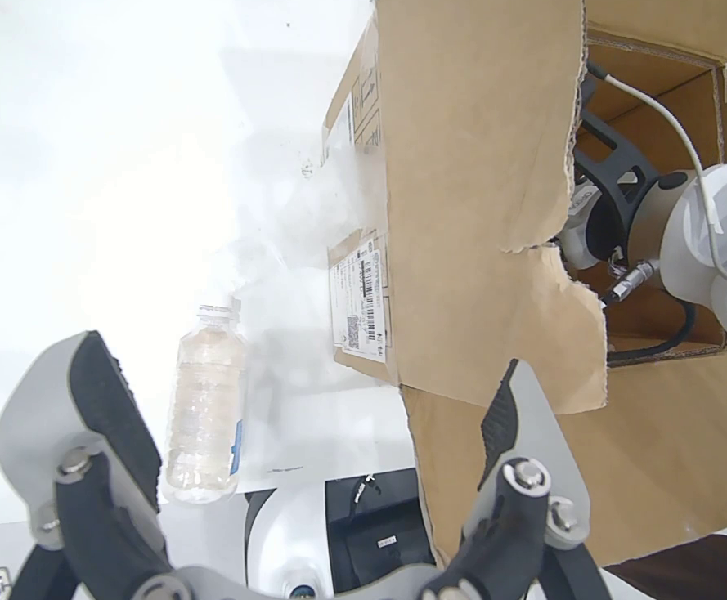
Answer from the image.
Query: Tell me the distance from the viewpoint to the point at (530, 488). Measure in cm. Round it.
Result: 8
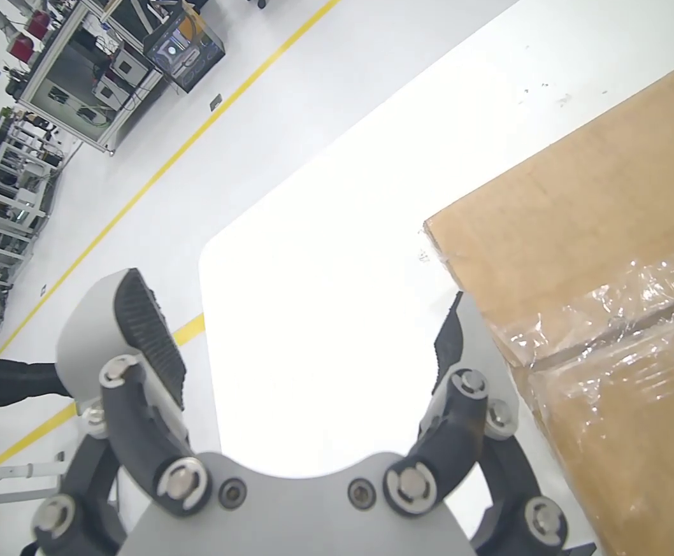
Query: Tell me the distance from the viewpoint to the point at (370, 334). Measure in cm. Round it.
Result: 41
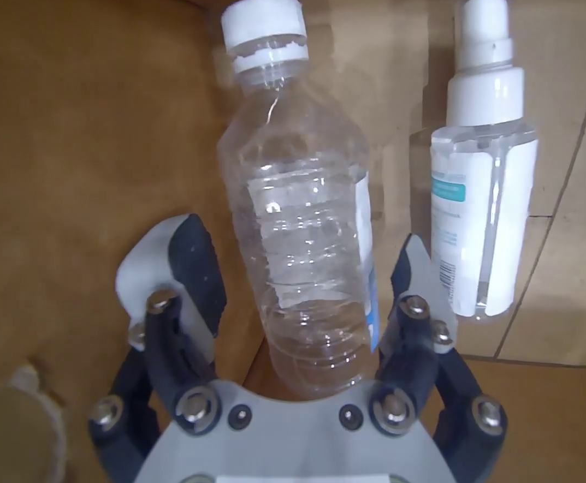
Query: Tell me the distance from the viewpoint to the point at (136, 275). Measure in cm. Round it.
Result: 9
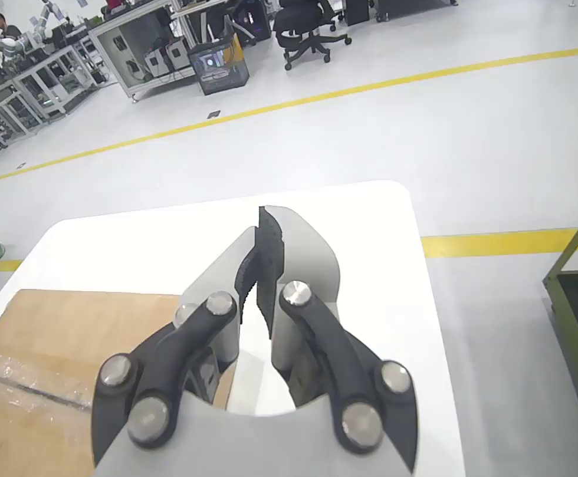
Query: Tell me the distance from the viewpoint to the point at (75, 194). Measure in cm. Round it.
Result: 218
